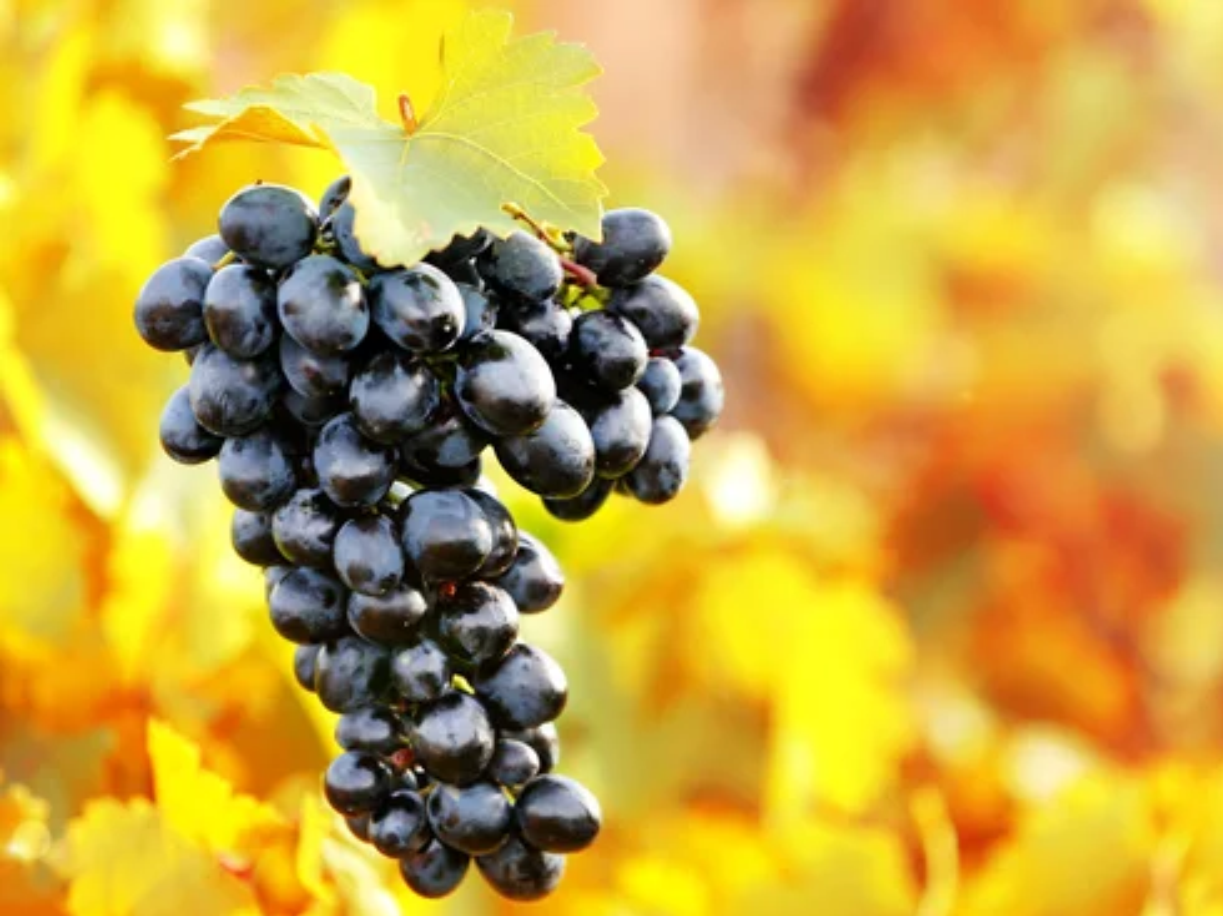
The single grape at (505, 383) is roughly 18 mm across.
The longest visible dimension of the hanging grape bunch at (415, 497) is 143 mm.
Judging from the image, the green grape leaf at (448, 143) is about 82 mm long.
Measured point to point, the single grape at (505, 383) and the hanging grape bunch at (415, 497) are 32 mm apart.
